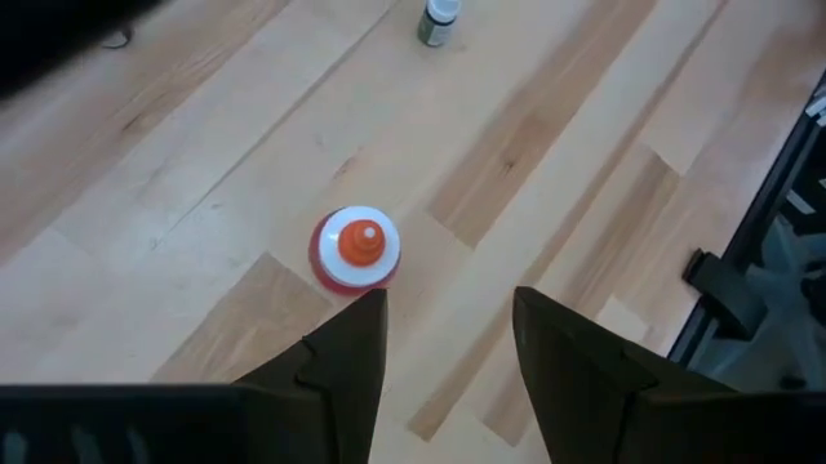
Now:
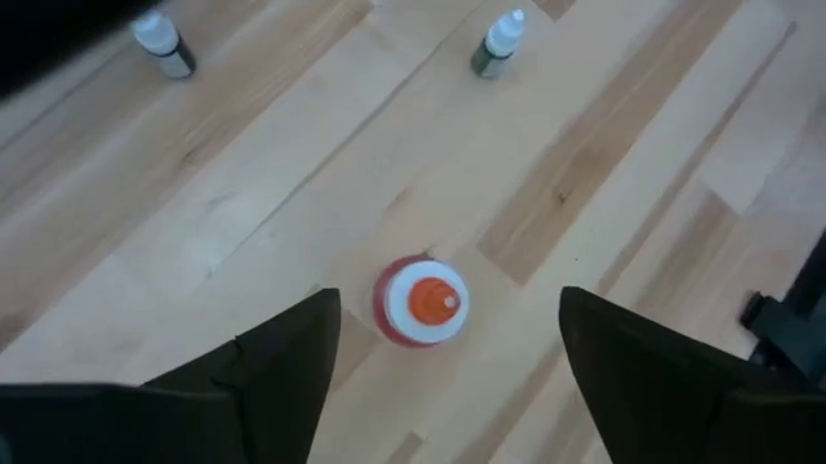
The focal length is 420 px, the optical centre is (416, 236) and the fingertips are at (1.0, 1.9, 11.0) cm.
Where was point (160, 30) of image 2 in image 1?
out of view
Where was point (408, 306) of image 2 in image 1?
[336, 248]
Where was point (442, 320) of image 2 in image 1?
[369, 259]
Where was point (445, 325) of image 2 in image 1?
[374, 265]
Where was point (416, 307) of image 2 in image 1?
[344, 249]
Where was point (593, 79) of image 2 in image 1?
[536, 48]
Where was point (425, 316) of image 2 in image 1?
[353, 258]
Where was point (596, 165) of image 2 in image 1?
[543, 131]
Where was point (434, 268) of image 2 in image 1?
[361, 212]
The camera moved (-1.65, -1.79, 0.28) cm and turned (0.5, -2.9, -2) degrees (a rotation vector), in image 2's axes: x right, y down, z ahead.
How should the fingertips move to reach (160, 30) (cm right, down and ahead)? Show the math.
In image 1: out of view, so can't triangulate
Estimated depth ≈ 19.6 cm
Right of the camera ≈ -12.1 cm
Down from the camera ≈ -9.8 cm
Offset = (right, down, depth) − fingertips = (-12.1, -9.8, 19.6) − (1.0, 1.9, 11.0) = (-13.1, -11.7, 8.6) cm
Would closing now pinch that exact spot? no
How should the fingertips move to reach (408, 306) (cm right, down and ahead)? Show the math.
In image 1: (336, 248)
Lens distortion: small
Corrected for the turn = (336, 248) rotated by (-0.5, 2.9, 2) degrees = (357, 249)
Shift in y = 249 − 306 = -57 px
Pixels from centre = 249 − 236 = 13 px
Depth = (focal length × move down − pixels from centre × move ahead) ÷ shift = (420 × (-1.79) − 13 × 0.28) ÷ (-57) = (-751.8 − 3.64) ÷ (-57) = -755.44 ÷ (-57) = 13.3 cm
Right of the camera = (x − centre x) × depth ÷ focal length = (408 − 416) × 13.3 ÷ 420 = -0.3 cm
Down from the camera = (y − centre y) × depth ÷ focal length = (306 − 236) × 13.3 ÷ 420 = 2.2 cm
Offset = (right, down, depth) − fingertips = (-0.3, 2.2, 13.3) − (1.0, 1.9, 11.0) = (-1.3, 0.3, 2.3) cm
Would closing now pinch that exact spot? no
